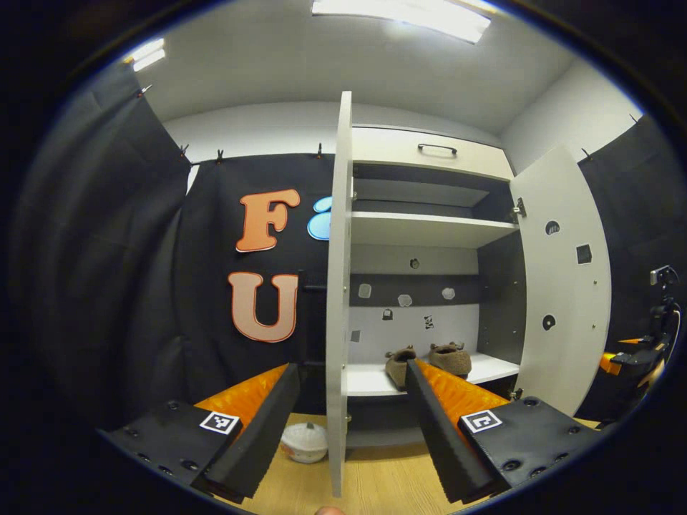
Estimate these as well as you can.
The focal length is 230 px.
which is deeper point (225, 322) or point (446, 126)
Reply in plain English.
=> Between point (225, 322) and point (446, 126), the more distant from the lens is point (446, 126).
How much distance separates the camera from point (210, 277)? Reply in plain English.
=> Looking through the camera, point (210, 277) is about 86.6 cm away.
Is point (496, 213) nearer the camera than point (234, 295) is?
=> yes
Let me know the depth of point (358, 130). Reply in plain English.
=> The picture puts point (358, 130) at a depth of 59.6 cm.
how far away is point (356, 400) from the camera in this shot
Reply in plain English.
=> The camera sees point (356, 400) at a depth of 63.3 cm.
How distant is point (446, 126) from point (358, 130)? Reply in plain English.
=> Point (446, 126) lies at a distance from point (358, 130) of about 227.6 cm.
